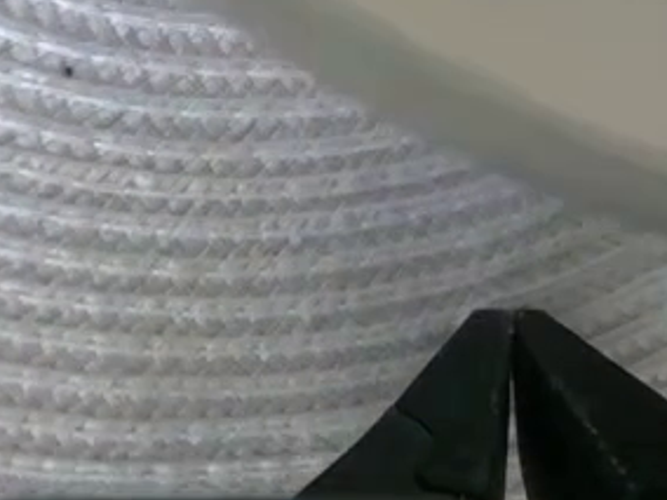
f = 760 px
the spot at (158, 421) depth from viewpoint: 10.9cm
viewer distance to the spot at (167, 137): 10.7cm
the spot at (254, 315) depth: 10.8cm
distance from the spot at (158, 421) to the spot at (543, 454): 5.4cm
depth at the spot at (83, 165): 10.7cm
